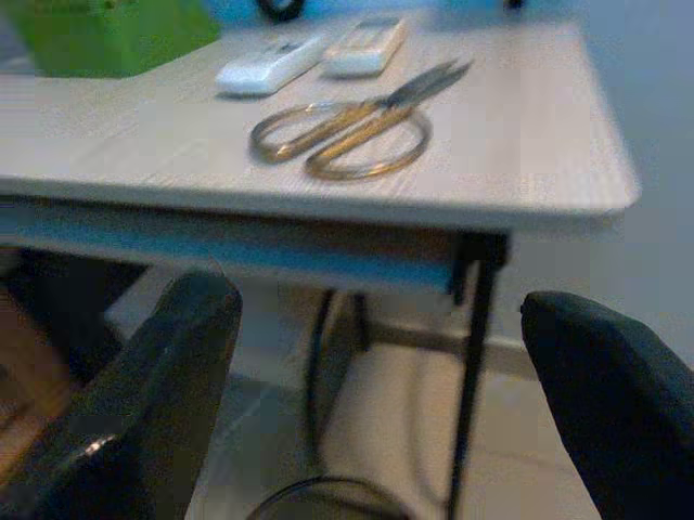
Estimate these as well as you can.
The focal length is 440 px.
Does the spot at pixel (236, 152) lie beyond 200 mm of the camera? (yes/no)
yes
What's the as-the-crow-flies distance from the spot at pixel (236, 152) to the scissors at (362, 133)? No need to be exact.
approximately 78 mm
How far does the spot at pixel (577, 407) sit from the spot at pixel (136, 376)? No need to be exact.
approximately 74 mm
